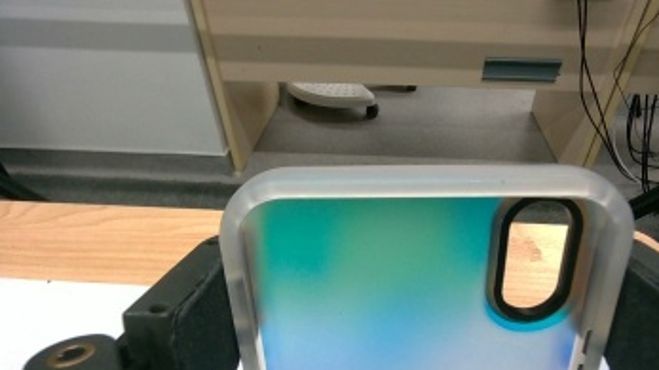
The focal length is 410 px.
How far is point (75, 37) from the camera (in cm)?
115.7
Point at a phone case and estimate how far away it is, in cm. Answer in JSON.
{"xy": [392, 367], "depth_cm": 9.5}
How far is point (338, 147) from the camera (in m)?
1.58
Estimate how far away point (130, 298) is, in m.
0.23
